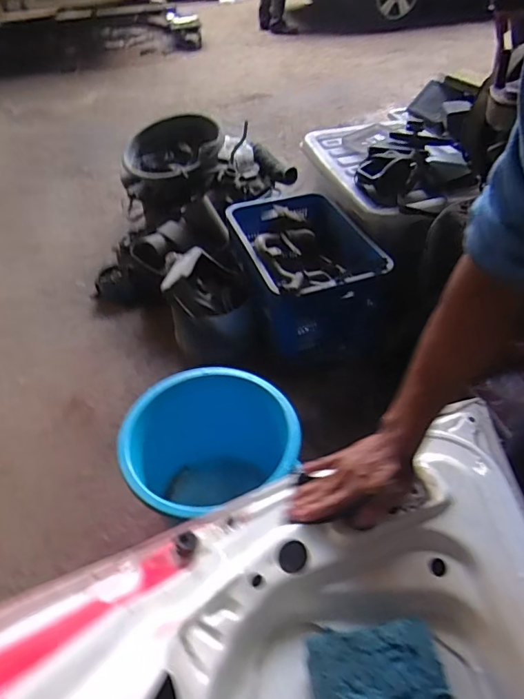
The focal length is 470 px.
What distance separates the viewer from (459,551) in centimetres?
52.2

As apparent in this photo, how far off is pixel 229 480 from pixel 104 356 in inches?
29.00

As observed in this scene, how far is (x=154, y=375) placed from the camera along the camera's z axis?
1.552 meters

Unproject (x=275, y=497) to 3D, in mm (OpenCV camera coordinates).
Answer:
(16, 178, 570)

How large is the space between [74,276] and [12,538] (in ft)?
3.982

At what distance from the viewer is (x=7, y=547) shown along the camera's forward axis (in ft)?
3.715

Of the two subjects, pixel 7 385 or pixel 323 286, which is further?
pixel 7 385

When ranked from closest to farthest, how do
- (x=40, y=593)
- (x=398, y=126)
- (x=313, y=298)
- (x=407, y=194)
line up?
1. (x=40, y=593)
2. (x=313, y=298)
3. (x=407, y=194)
4. (x=398, y=126)

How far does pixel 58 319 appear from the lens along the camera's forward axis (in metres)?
1.843

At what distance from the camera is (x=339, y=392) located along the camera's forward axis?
154.7cm

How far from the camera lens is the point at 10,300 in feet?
6.081

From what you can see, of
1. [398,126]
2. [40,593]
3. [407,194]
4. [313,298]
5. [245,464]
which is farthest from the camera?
[398,126]

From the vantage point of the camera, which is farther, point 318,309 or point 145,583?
point 318,309

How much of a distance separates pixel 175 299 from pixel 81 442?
0.500 meters

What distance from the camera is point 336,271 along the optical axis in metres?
1.444

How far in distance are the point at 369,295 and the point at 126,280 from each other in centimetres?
95.4

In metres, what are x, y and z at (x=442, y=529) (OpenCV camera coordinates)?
(0.202, 0.201, 0.532)

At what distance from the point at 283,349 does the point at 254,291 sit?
0.652 feet

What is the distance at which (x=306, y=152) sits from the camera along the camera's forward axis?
6.277 ft

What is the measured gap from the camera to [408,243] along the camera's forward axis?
4.698 ft

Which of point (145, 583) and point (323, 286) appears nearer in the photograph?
point (145, 583)

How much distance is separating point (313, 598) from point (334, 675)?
8.0cm

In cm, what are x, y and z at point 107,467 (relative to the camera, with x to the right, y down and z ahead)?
(-43.2, 32.8, 132.3)
